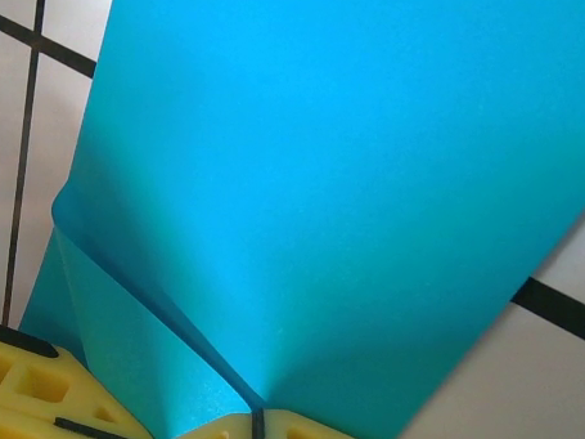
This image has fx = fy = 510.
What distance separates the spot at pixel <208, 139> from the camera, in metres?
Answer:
Roughly 0.096 m.
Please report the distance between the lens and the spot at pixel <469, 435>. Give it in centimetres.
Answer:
7.3 cm.
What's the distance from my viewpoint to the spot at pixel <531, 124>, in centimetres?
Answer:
Close to 6.5 cm.
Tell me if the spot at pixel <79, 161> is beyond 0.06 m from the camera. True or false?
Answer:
true
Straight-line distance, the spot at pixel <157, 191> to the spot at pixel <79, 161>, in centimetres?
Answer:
Roughly 2.9 cm.
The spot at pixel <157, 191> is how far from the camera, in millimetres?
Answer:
105 mm.
